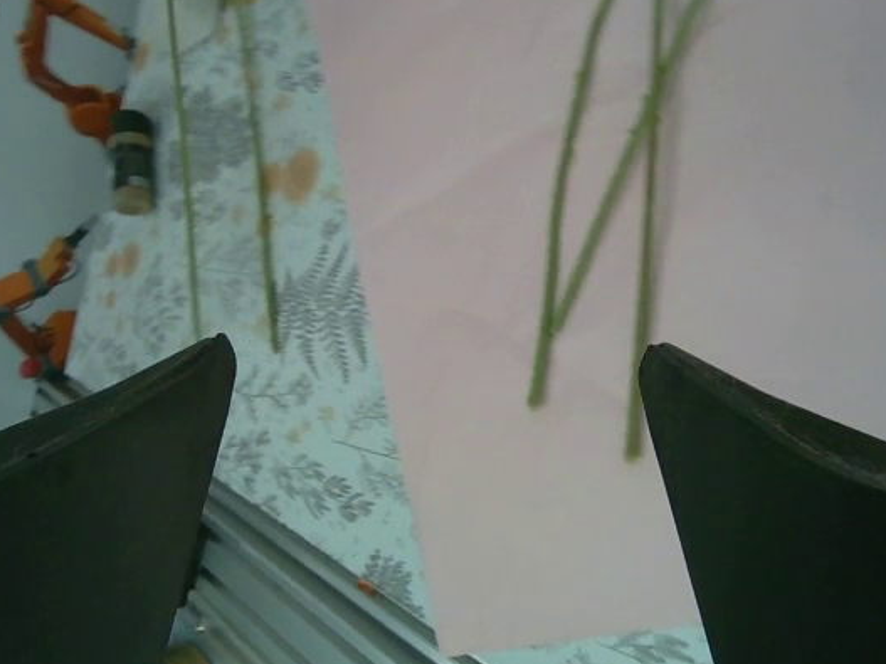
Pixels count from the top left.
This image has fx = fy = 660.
I want to know the distance between the gripper fingertips and the green stem at pixel (537, 390). Answer in m. around 0.220m
I want to know the distance between the gripper fingertips and the paper at pixel (821, 150). Answer in m. around 0.226m
